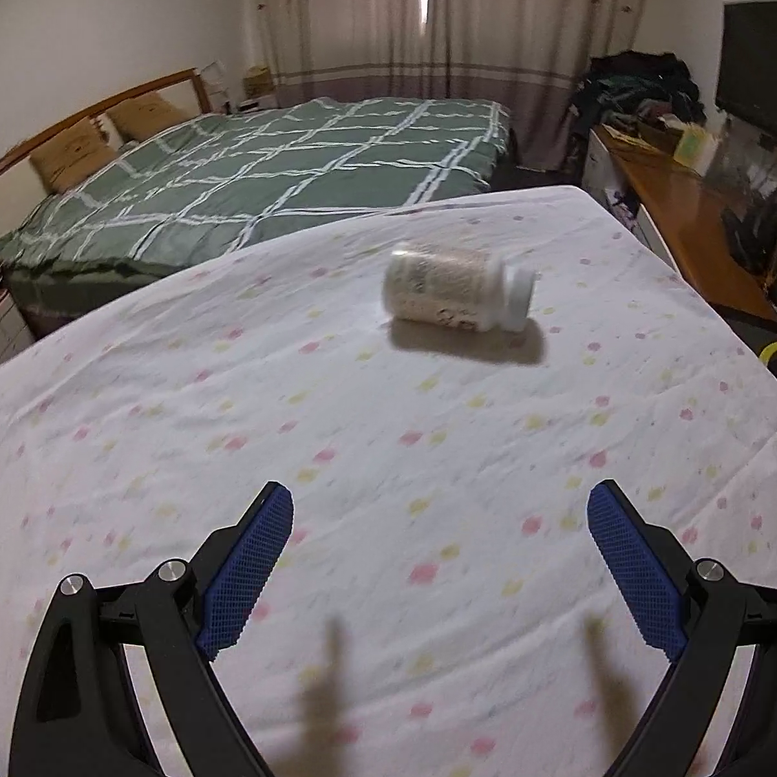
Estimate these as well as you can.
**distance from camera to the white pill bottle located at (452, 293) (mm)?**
212 millimetres

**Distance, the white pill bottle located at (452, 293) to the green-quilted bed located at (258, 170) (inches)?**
44.2 inches

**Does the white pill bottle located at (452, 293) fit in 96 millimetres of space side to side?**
yes

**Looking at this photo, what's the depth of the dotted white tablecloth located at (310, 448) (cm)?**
18.2 centimetres

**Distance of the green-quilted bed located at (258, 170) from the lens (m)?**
0.995 metres

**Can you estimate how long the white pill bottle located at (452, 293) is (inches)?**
3.2 inches

